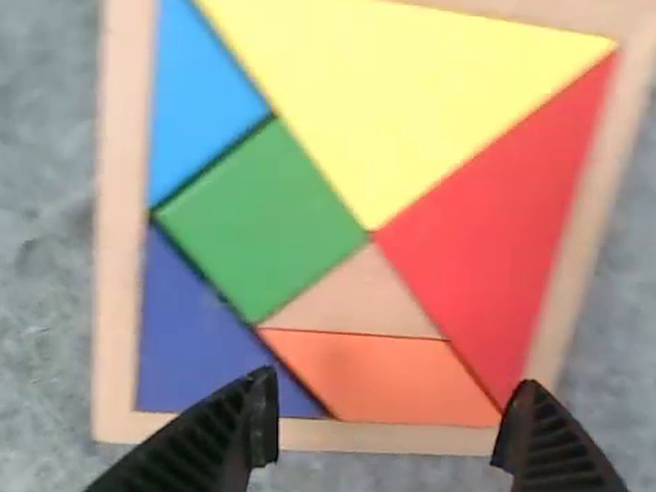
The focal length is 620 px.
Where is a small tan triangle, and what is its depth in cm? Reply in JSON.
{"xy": [362, 298], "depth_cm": 17.5}
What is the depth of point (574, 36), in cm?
15.9
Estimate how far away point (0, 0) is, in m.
0.14
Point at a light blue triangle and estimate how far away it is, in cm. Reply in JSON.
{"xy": [207, 104], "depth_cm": 14.9}
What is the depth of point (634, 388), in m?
0.20
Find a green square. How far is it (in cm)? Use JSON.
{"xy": [259, 221], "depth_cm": 16.1}
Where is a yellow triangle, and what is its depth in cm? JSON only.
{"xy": [389, 91], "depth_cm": 15.5}
